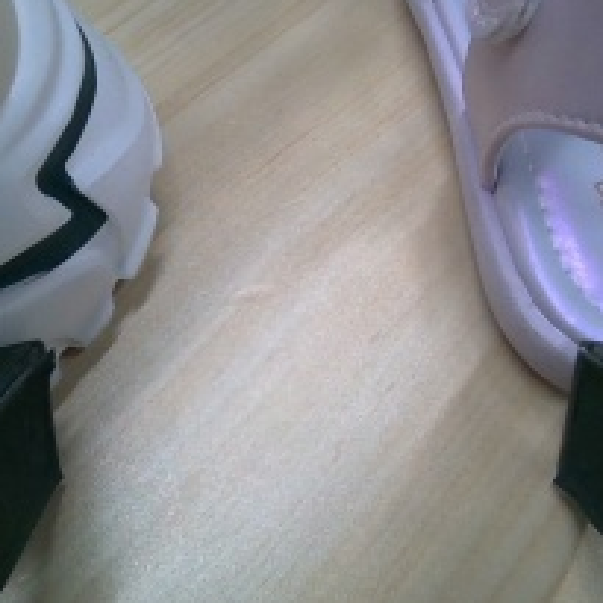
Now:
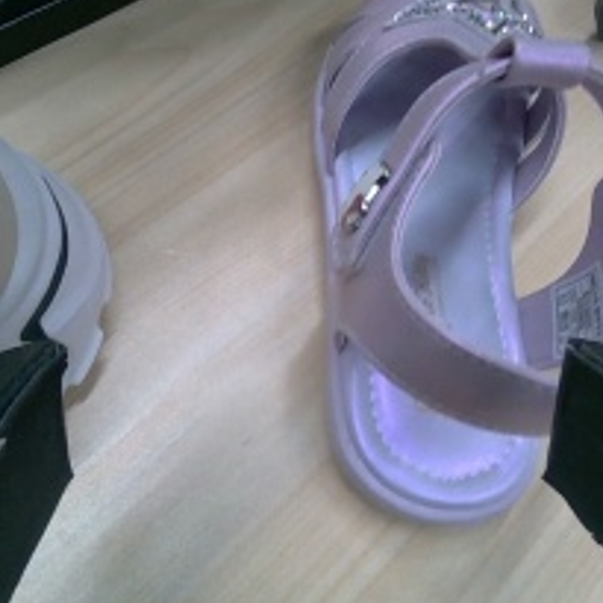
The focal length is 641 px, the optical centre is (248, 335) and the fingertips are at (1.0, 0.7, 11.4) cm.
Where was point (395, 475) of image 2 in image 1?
out of view
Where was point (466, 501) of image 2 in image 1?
out of view
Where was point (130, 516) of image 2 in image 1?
[224, 451]
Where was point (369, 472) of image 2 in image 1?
[572, 342]
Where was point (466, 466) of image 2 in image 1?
out of view
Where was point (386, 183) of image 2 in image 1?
out of view
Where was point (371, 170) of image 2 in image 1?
out of view
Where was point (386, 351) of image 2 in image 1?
out of view
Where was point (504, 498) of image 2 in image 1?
out of view
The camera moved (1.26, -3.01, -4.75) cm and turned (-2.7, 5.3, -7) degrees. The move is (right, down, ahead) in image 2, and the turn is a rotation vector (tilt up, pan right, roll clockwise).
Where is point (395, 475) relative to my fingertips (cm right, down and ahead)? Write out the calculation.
Same point in image 1: out of view, so can't triangulate
Depth ≈ 15.1 cm
Right of the camera = (x - centre x) · depth / focal length = (395 - 248) · 15.1 / 641 = 3.5 cm
Down from the camera = (y - centre y) · depth / focal length = (475 - 335) · 15.1 / 641 = 3.3 cm
Offset = (right, down, depth) - fingertips = (3.5, 3.3, 15.1) - (1.0, 0.7, 11.4) = (2.5, 2.6, 3.7) cm
Is that point where the fingertips would close? no
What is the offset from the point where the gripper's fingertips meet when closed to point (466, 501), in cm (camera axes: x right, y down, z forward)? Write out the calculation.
Same point in image 1: out of view, so can't triangulate
Depth ≈ 15.2 cm
Right of the camera = (x - centre x) · depth / focal length = (466 - 248) · 15.2 / 641 = 5.2 cm
Down from the camera = (y - centre y) · depth / focal length = (501 - 335) · 15.2 / 641 = 3.9 cm
Offset = (right, down, depth) - fingertips = (5.2, 3.9, 15.2) - (1.0, 0.7, 11.4) = (4.2, 3.2, 3.8) cm
Is that point where the fingertips would close? no
